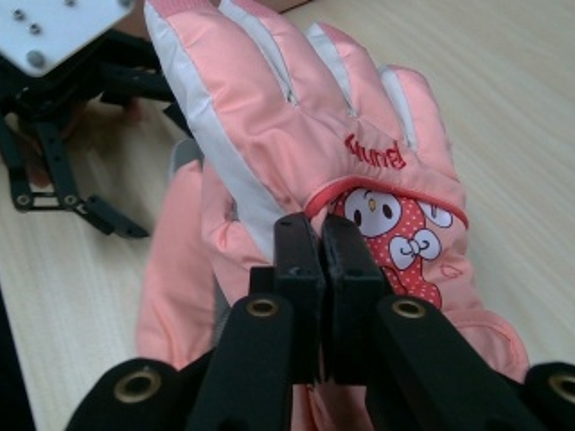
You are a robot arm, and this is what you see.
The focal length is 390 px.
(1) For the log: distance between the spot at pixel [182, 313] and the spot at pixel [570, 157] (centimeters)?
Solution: about 26.6 cm
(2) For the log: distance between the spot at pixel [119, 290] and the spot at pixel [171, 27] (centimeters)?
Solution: about 16.7 cm
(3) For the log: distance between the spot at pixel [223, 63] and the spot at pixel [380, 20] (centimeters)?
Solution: about 27.7 cm
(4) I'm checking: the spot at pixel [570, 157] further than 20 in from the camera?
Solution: no
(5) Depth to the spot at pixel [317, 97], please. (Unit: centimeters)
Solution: about 13.4 cm
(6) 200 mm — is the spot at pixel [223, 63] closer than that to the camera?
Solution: yes
